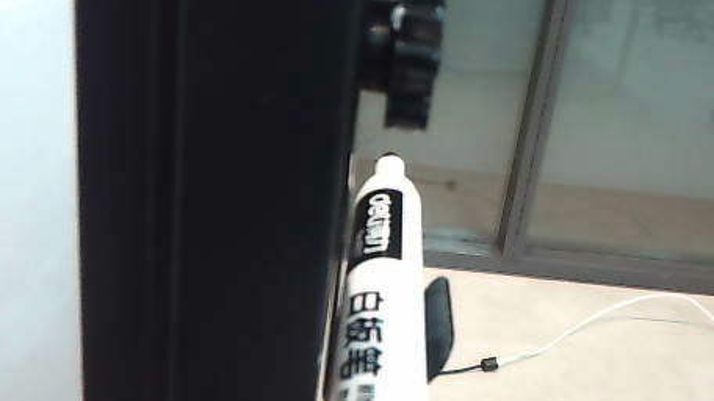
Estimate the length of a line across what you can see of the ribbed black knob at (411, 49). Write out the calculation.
Actual span ≈ 1.0 cm
Edge pixels: (362, 44), (442, 53)
Apparent span = √((442 - 362)² + (53 - 44)²) = 81 px
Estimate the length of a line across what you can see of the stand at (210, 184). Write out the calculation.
Actual span ≈ 3.4 cm
Edge pixels: (80, 184), (343, 184)
Apparent span = 343 - 80 = 263 px
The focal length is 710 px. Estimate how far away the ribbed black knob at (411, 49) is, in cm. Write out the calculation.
Depth = focal length · actual span / apparent span = 710 · 1.0 / 81 = 8.8 cm
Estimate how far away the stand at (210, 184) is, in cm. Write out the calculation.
Depth = focal length · actual span / apparent span = 710 · 3.4 / 263 = 9.2 cm
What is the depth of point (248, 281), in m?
0.095
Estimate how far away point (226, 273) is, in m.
0.094
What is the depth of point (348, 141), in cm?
9.2
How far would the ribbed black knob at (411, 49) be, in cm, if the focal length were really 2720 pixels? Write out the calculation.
Depth = focal length · actual span / apparent span = 2720 · 1.0 / 81 = 33.6 cm
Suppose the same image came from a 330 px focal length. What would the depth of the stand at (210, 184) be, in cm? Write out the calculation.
Depth = focal length · actual span / apparent span = 330 · 3.4 / 263 = 4.3 cm
